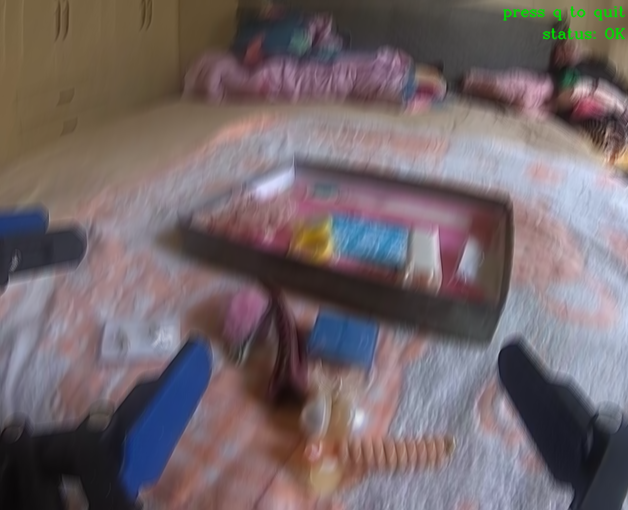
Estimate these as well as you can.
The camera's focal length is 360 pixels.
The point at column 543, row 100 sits 52.8 inches from the camera.
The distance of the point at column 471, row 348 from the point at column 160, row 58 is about 122.0 inches.
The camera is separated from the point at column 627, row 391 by 6.6 inches.
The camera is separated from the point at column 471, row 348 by 9.1 inches.
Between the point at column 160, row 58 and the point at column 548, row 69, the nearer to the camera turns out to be the point at column 548, row 69.
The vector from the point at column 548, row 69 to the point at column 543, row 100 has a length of 15.0 inches.
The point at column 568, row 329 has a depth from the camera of 8.9 inches.
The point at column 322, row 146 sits 27.1 inches from the camera.
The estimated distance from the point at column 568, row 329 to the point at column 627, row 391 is 3.0 inches.
